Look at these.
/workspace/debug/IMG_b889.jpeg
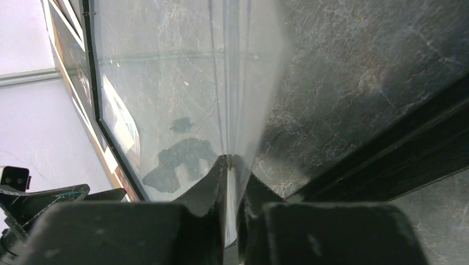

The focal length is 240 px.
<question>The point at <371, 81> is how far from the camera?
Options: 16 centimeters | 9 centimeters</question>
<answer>9 centimeters</answer>
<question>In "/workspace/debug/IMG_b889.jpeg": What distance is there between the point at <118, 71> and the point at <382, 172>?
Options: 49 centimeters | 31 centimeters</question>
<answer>31 centimeters</answer>
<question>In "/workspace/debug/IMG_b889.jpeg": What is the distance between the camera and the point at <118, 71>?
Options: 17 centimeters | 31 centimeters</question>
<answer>31 centimeters</answer>
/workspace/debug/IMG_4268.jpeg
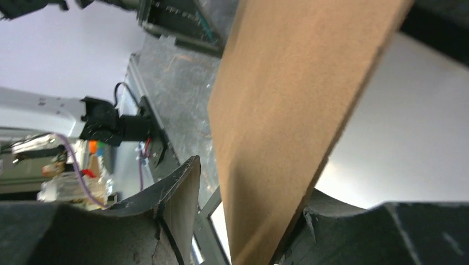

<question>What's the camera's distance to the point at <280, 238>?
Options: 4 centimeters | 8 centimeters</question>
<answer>8 centimeters</answer>
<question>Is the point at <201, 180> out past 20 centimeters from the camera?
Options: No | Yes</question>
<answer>Yes</answer>
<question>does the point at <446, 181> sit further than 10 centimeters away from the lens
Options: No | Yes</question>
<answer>Yes</answer>
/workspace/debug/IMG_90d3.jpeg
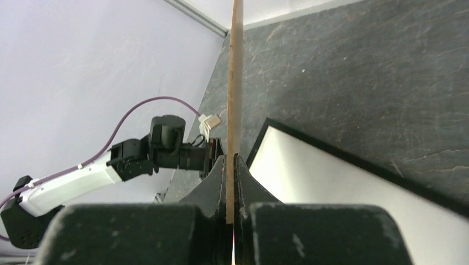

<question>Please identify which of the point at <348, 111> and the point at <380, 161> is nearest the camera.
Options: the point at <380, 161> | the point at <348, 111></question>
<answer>the point at <380, 161></answer>
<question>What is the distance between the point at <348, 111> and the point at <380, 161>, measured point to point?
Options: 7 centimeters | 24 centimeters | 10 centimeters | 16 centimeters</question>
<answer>10 centimeters</answer>
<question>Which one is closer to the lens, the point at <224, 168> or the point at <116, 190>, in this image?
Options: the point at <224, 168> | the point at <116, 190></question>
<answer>the point at <224, 168></answer>
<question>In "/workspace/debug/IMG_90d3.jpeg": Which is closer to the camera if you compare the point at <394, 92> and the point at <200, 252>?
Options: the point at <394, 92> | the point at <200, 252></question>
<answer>the point at <200, 252></answer>
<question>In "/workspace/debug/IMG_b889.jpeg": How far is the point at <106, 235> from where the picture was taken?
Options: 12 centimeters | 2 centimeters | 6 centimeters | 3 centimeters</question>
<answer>3 centimeters</answer>
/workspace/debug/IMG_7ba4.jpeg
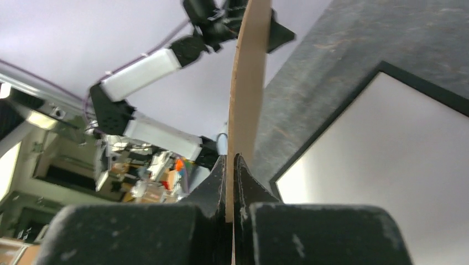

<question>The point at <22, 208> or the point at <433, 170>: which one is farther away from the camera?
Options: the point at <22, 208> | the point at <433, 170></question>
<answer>the point at <22, 208></answer>
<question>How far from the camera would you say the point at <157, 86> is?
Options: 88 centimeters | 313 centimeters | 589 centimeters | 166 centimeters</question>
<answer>88 centimeters</answer>
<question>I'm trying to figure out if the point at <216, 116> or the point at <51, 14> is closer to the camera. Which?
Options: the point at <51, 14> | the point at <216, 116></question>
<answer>the point at <51, 14></answer>
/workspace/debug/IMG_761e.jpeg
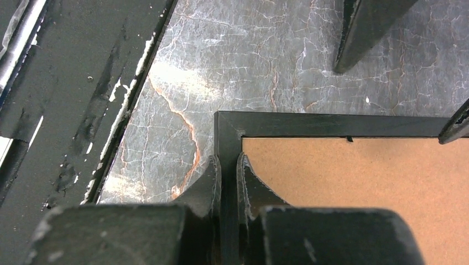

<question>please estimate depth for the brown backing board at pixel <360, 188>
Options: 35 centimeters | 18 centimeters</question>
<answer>18 centimeters</answer>
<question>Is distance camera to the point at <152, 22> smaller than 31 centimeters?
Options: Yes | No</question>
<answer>Yes</answer>
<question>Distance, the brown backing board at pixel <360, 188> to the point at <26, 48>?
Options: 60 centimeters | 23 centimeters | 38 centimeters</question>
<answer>23 centimeters</answer>
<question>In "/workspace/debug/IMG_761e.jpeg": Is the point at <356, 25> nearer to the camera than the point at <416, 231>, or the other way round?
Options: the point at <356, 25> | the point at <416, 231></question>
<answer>the point at <356, 25></answer>
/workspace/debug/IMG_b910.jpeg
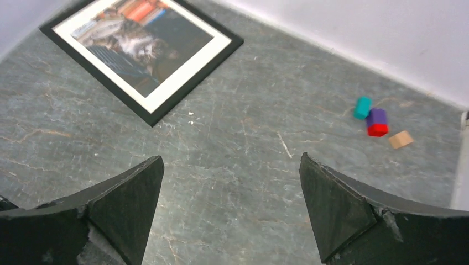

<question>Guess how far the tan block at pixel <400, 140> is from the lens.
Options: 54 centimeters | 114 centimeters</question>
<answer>54 centimeters</answer>
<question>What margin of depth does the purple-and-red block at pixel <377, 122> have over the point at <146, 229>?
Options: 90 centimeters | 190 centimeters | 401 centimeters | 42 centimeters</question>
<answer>42 centimeters</answer>
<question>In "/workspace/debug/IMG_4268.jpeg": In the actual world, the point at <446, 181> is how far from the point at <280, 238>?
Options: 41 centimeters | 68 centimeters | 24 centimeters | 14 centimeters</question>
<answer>14 centimeters</answer>
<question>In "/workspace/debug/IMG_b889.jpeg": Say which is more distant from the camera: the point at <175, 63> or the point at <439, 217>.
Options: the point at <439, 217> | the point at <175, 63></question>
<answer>the point at <175, 63></answer>
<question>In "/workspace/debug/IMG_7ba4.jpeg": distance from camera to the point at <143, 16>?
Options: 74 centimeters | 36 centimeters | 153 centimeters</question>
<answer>74 centimeters</answer>
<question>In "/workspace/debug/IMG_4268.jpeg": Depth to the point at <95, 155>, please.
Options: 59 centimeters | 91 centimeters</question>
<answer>91 centimeters</answer>
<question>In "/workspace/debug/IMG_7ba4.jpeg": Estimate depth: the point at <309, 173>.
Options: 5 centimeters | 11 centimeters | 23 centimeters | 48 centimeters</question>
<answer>48 centimeters</answer>
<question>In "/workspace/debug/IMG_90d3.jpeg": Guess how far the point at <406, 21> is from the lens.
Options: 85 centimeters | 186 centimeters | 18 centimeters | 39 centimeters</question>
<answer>39 centimeters</answer>
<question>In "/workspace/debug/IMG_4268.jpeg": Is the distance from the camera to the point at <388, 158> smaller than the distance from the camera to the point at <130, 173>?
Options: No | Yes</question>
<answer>Yes</answer>
